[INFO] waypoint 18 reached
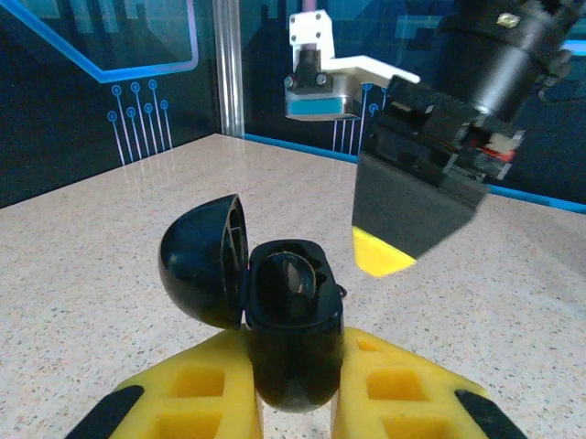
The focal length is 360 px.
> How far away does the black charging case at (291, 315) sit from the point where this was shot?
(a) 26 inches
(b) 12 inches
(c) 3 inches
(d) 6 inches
c
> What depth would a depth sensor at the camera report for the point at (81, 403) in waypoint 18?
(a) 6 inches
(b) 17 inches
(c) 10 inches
c
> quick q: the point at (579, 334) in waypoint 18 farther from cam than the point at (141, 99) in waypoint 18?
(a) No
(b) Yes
a
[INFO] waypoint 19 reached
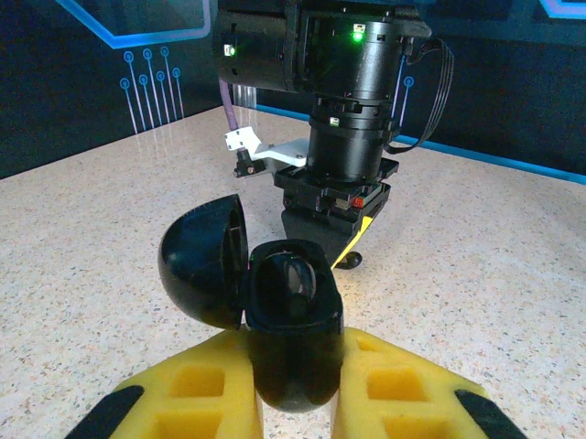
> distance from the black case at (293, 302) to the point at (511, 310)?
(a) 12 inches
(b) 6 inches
a
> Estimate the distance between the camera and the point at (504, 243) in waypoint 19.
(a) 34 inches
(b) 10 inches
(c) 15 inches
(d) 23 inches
c
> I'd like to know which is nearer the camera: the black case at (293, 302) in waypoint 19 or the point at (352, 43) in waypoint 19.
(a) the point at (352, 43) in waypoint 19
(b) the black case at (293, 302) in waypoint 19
b
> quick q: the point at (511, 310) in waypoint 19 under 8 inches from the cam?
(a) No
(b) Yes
a
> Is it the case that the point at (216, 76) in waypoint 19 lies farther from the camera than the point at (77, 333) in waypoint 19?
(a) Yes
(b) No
a
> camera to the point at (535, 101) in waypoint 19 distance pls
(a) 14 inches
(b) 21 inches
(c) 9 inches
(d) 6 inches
b
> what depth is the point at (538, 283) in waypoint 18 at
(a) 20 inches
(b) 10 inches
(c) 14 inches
c
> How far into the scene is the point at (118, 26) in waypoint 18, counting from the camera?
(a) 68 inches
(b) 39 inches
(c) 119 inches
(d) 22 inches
d
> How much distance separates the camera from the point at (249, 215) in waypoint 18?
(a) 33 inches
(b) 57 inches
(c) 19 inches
c
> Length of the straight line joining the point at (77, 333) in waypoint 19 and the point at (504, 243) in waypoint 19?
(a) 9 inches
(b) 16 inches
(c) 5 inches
b
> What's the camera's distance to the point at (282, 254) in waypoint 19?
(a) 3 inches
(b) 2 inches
a
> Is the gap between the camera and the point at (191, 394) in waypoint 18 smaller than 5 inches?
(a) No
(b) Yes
b
